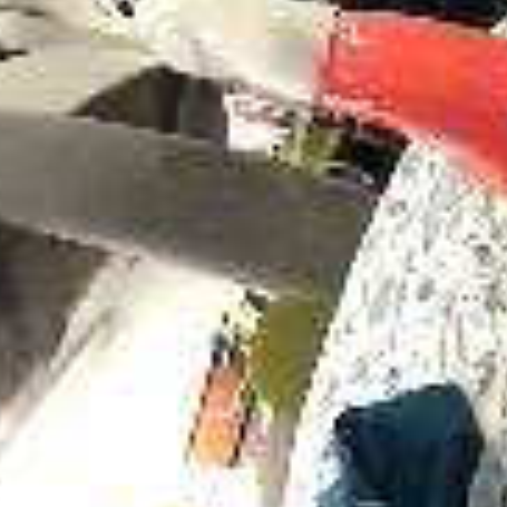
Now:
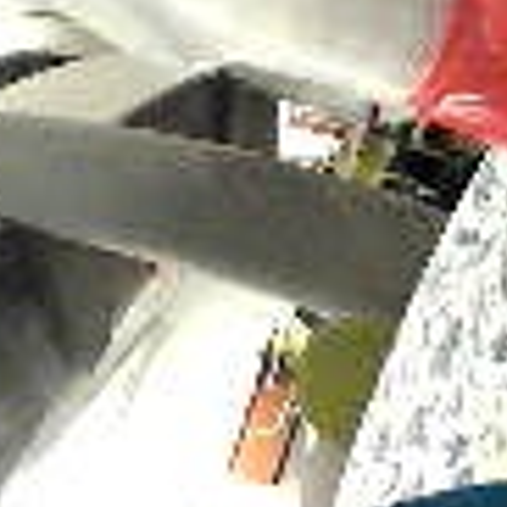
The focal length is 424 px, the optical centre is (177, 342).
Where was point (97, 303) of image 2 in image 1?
[52, 294]
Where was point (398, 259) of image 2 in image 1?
[341, 236]
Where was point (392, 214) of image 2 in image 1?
[338, 199]
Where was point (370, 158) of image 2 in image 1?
[314, 147]
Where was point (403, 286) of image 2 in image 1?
[344, 258]
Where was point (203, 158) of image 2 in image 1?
[156, 148]
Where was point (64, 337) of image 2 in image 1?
[20, 329]
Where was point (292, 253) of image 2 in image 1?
[242, 236]
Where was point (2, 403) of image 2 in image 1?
out of view
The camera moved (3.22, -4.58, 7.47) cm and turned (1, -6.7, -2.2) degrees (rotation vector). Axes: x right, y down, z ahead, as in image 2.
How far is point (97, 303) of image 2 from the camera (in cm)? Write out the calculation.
Same point in image 1: (52, 294)
Lens distortion: small
Without the rotation = (52, 294) rotated by (-1, 6.7, 2.2) degrees = (106, 299)
Parallax in x = 106 − 97 = 9 px, too small to triangulate
Depth ≈ 313.8 cm
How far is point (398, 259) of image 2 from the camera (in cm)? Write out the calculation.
Same point in image 1: (341, 236)
Lens distortion: too large to triangulate
Depth ≈ 155.0 cm
